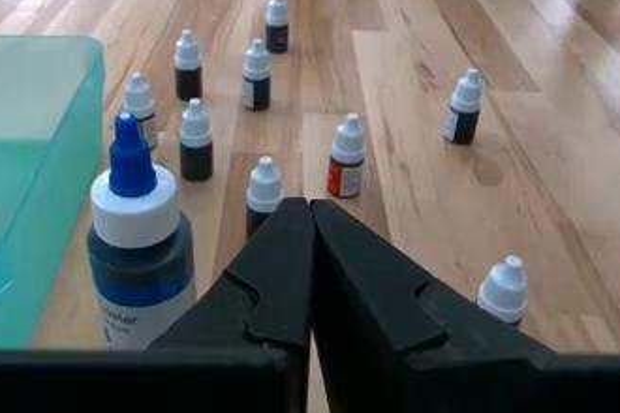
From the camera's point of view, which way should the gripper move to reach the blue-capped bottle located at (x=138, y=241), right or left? Left.
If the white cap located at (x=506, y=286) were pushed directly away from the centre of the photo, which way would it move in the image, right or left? Right.
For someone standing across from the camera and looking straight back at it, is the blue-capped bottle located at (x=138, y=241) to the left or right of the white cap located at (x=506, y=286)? Right.
